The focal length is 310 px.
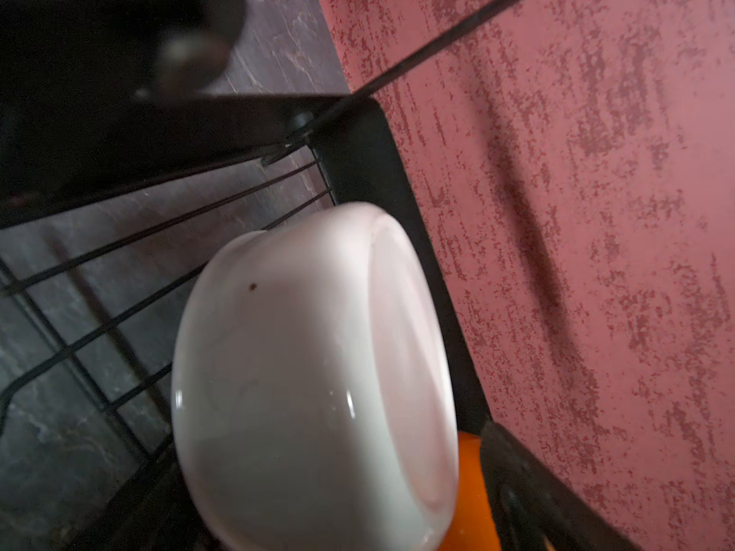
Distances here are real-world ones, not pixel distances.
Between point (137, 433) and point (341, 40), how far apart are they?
36.5 centimetres

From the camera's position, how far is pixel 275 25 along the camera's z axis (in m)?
0.22

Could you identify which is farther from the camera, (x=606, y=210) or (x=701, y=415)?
(x=701, y=415)

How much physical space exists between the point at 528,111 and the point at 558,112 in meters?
0.02

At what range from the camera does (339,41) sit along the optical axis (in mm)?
325

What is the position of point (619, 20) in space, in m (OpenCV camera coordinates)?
(0.187, -0.179, 0.244)

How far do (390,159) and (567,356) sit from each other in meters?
0.30

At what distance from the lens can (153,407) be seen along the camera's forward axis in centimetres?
10.6

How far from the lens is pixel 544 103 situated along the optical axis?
279 mm

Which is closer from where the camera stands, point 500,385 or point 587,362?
point 587,362

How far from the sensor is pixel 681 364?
1.033 feet

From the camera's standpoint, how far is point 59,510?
8.2 cm

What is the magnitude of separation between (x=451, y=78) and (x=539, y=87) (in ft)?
0.25

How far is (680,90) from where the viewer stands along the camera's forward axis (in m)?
0.25

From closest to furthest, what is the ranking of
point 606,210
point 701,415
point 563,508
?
point 563,508, point 606,210, point 701,415

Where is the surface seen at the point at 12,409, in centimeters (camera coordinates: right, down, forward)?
(-9.7, 3.4, 7.7)

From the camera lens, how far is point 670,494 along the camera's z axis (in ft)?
1.21

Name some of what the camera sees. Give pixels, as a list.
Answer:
- plain white bowl [312, 372]
